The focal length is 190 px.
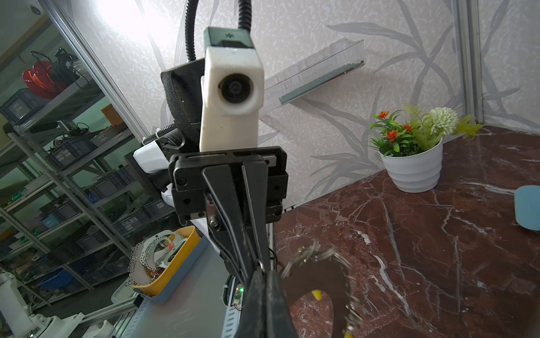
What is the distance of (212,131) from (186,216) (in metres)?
0.079

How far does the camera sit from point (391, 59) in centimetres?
58.5

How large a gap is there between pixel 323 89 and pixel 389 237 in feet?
1.461

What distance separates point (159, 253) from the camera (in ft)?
2.390

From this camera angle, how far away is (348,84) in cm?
61.5

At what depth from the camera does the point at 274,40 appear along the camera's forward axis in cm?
57.9

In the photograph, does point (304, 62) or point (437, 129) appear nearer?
point (437, 129)

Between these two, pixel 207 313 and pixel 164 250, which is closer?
pixel 207 313

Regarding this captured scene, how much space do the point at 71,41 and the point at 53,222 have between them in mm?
2932

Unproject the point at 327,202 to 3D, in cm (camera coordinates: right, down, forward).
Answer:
(21.2, 10.1, 62.7)

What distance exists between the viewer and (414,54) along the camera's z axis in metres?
0.576

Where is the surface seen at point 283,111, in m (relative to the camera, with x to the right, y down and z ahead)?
(0.071, -0.190, 0.655)

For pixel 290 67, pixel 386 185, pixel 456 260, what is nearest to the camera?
pixel 456 260

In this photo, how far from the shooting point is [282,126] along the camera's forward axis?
0.673 meters

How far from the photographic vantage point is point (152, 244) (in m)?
0.747

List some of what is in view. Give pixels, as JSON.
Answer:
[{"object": "keyring", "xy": [317, 278]}]

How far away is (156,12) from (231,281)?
767mm

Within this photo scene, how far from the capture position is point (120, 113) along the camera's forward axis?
651 mm
